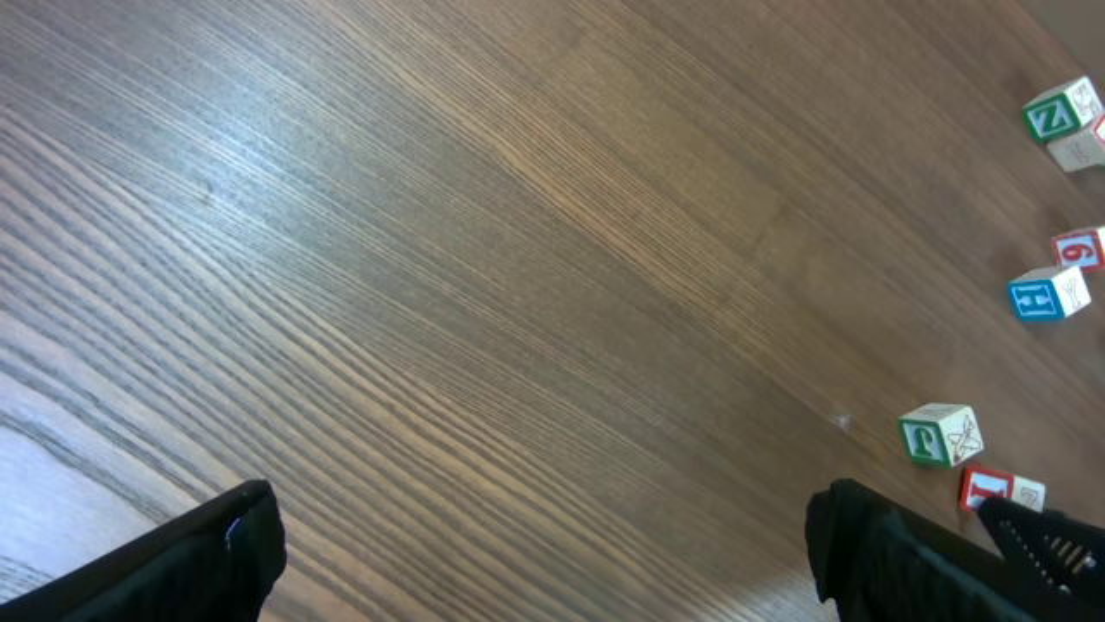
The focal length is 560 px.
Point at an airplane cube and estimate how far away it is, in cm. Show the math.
Location: (941, 434)
Endpoints: (930, 403), (951, 465)
Size in the image = √((951 − 930)² + (465 − 403)²) = 65 px
Real size ≈ 4.0 cm
Distance = focal length × real size / size in the image = 560 × 4.0 / 65 = 34.5 cm
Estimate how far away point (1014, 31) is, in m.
0.443
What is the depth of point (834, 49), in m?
0.388
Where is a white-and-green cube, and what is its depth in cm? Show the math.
Location: (1064, 109)
Endpoints: (1051, 89), (1073, 132)
Size in the image = √((1073 − 1051)² + (132 − 89)²) = 48 px
Real size ≈ 3.6 cm
Distance = focal length × real size / size in the image = 560 × 3.6 / 48 = 42.0 cm
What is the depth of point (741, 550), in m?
0.328
